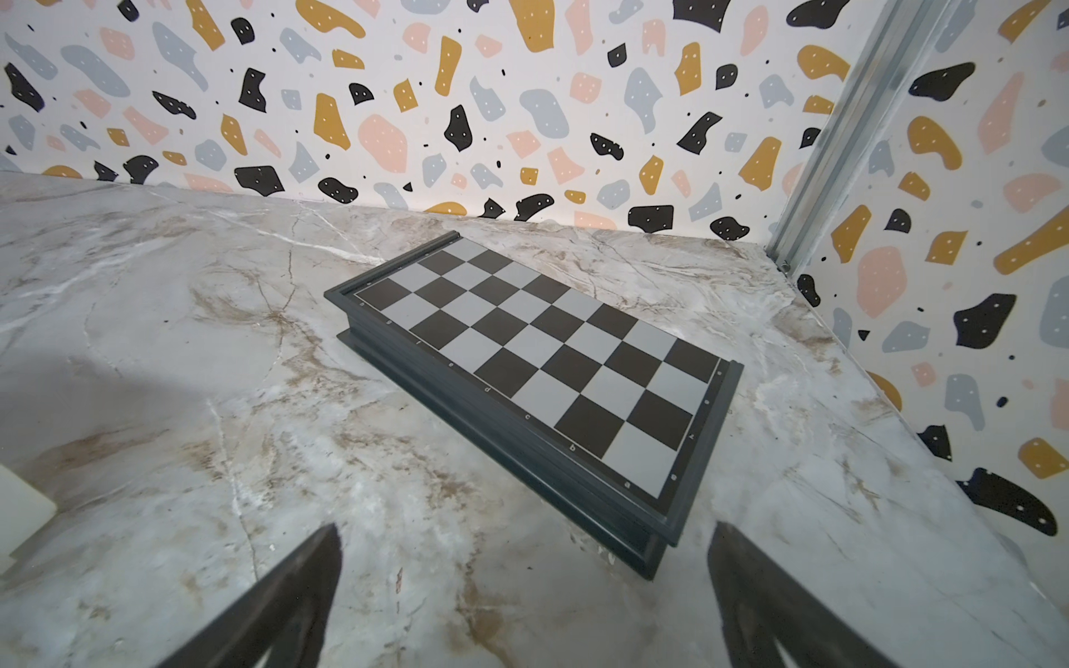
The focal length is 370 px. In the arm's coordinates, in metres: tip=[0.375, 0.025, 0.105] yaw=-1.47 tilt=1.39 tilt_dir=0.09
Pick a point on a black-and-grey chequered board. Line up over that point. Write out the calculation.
Black-and-grey chequered board: pixel (588, 369)
Where the gripper would land: (512, 661)
Offset right in the image ≈ 0.038 m
Offset up in the image ≈ 0.118 m
Image right, in the arm's axes = (cos(yaw), sin(yaw)) = (cos(-1.47), sin(-1.47)) = (0.101, -0.995)
Image up, in the arm's axes = (-sin(yaw), cos(yaw)) = (0.995, 0.101)
Move = offset right · image right + offset up · image up = 0.038 · (0.101, -0.995) + 0.118 · (0.995, 0.101) = (0.121, -0.026) m
Goal = tip + move = (0.375, 0.025) + (0.121, -0.026) = (0.496, -0.001) m
Length of the move = √(0.121² + (-0.026)²) = 0.124 m
Lined up already (within 0.02 m)? 0.124 ≥ 0.02, so no
